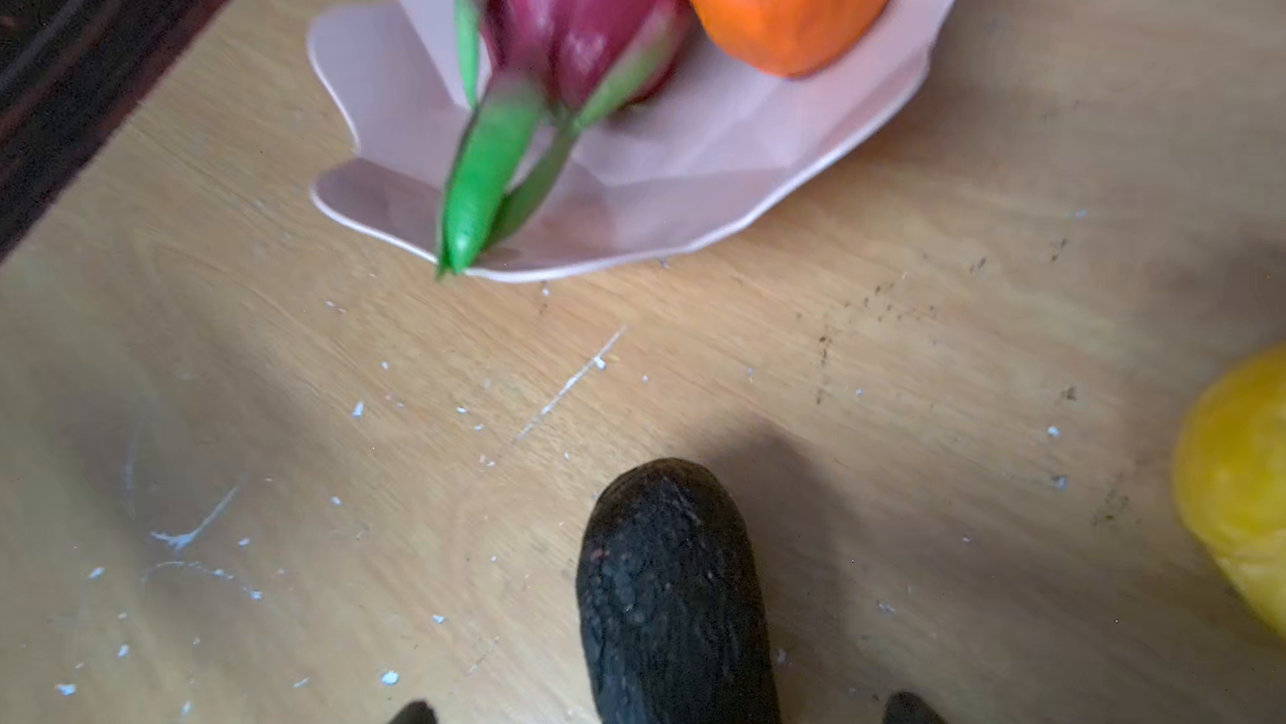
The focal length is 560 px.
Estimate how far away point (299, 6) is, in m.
0.386
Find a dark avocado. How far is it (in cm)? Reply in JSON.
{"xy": [668, 586], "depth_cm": 13.5}
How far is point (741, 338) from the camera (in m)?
0.200
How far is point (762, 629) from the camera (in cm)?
14.2
